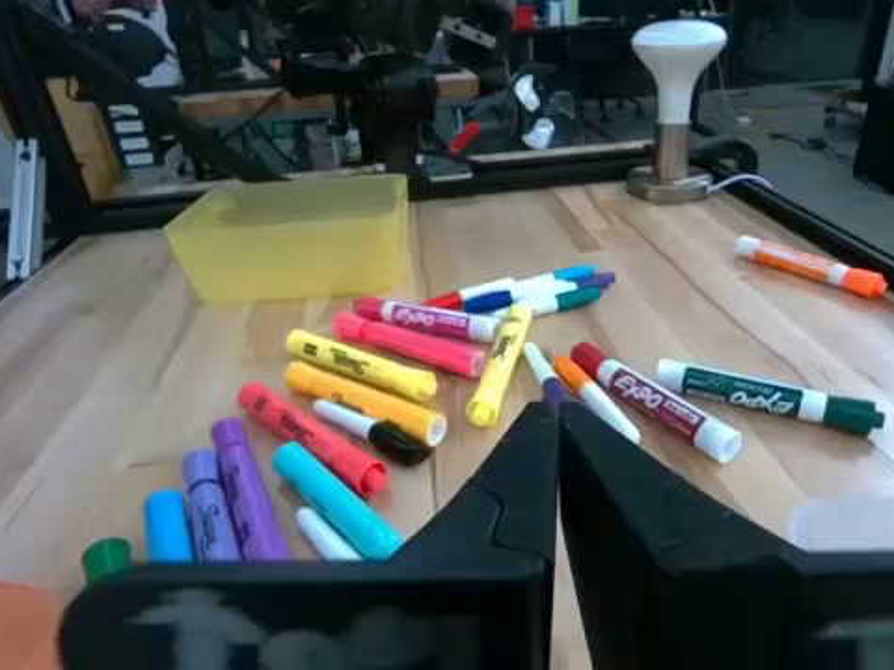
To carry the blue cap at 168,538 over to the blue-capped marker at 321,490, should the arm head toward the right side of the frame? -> yes
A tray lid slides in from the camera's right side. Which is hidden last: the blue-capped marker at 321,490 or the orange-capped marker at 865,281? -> the blue-capped marker
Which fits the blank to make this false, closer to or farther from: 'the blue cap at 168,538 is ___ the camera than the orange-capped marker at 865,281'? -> farther from
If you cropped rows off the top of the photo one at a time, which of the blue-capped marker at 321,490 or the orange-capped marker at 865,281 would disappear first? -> the orange-capped marker
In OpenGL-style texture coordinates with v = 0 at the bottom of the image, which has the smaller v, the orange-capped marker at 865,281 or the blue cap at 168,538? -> the blue cap
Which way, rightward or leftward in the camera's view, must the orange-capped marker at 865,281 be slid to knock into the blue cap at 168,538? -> leftward
